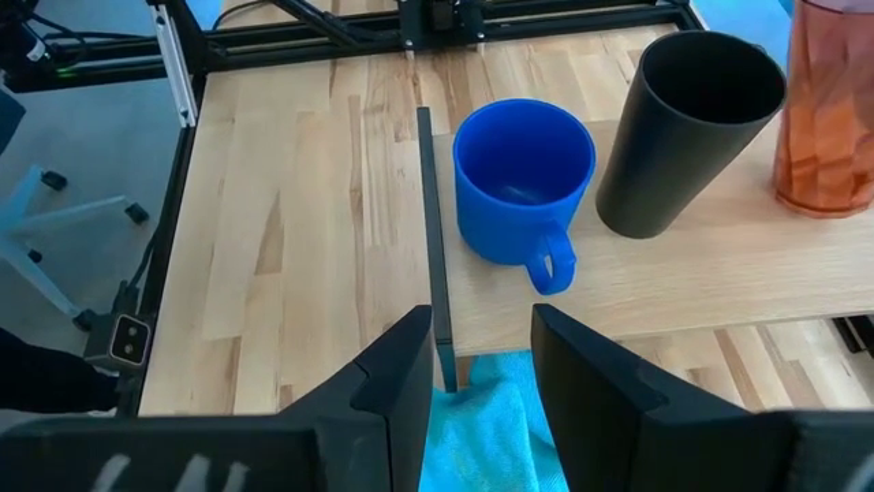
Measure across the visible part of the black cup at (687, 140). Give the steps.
Actual size ≈ 7.2 cm
Endpoints: (631, 86), (719, 171)
Size in pixels = √((719 - 631)² + (171 - 86)²) = 122 px
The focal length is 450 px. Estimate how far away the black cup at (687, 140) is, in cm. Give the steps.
Depth = focal length × actual size / size in pixels = 450 × 7.2 / 122 = 26.6 cm
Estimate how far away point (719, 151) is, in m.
0.242
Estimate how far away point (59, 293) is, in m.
1.321
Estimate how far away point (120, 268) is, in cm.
144.5
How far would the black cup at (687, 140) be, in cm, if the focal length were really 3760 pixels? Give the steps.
Depth = focal length × actual size / size in pixels = 3760 × 7.2 / 122 = 221.9 cm
